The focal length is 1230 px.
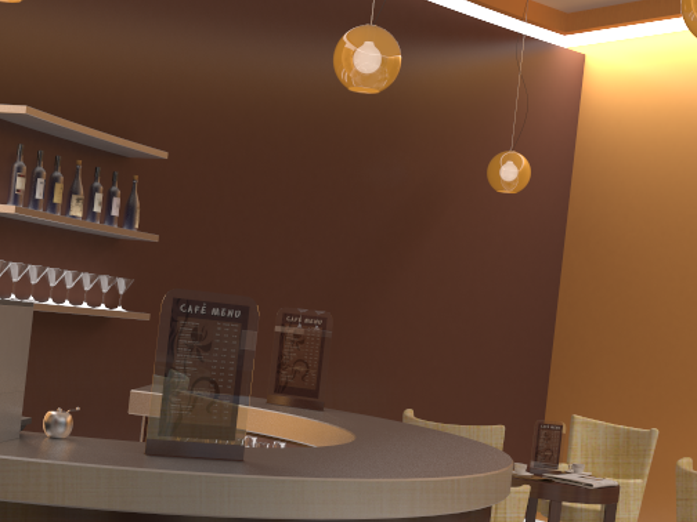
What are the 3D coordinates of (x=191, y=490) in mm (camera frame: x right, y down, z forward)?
(-355, 522, 2742)

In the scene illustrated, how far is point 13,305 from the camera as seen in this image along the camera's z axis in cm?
286

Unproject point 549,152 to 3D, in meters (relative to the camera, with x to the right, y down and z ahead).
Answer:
(1.55, -0.84, 9.70)

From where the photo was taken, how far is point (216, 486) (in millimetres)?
2766

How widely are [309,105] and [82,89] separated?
2.06 meters

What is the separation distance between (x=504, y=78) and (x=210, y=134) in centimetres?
294

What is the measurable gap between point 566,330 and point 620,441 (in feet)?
4.68

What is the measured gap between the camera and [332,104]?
8.14 meters

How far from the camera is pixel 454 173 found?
356 inches

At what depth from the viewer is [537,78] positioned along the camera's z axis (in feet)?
31.4

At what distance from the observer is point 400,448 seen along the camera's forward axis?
3.88 m

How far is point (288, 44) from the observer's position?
7.78m

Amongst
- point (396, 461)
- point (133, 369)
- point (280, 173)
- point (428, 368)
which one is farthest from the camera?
point (428, 368)

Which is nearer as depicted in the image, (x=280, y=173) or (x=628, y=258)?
(x=280, y=173)

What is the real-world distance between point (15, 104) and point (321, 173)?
8.99ft

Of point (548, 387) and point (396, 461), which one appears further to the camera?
point (548, 387)

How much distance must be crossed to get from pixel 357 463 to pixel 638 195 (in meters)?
6.49

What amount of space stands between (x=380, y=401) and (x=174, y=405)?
5698 mm

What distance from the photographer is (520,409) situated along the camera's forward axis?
9597 mm

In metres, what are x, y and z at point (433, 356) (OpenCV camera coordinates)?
(0.62, 0.70, 8.97)

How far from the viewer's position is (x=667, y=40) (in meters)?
9.33

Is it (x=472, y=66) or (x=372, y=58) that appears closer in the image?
(x=372, y=58)

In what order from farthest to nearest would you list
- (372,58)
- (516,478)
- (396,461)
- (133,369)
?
(516,478) > (133,369) > (372,58) > (396,461)
